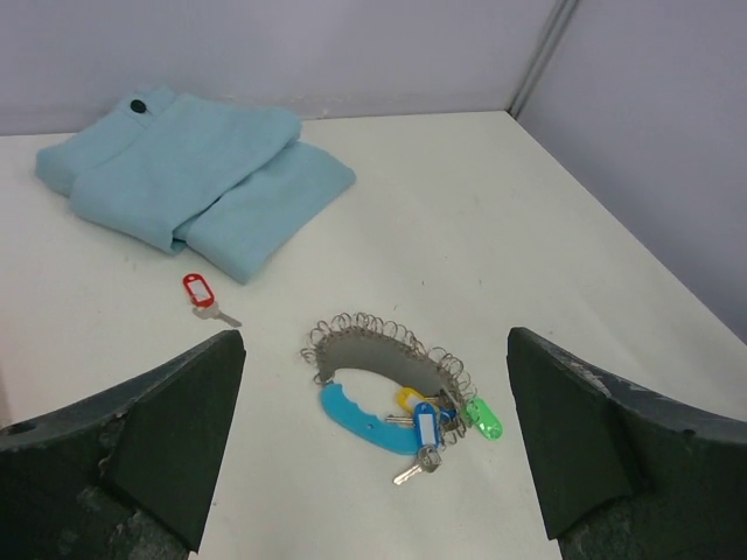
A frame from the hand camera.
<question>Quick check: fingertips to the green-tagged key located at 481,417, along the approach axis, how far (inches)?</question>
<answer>4.4 in.</answer>
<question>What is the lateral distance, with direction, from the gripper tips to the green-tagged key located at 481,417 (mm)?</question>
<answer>Right: 110 mm.</answer>
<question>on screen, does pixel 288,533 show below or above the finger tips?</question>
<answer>Below.</answer>
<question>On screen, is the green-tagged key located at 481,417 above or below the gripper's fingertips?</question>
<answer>Below.</answer>
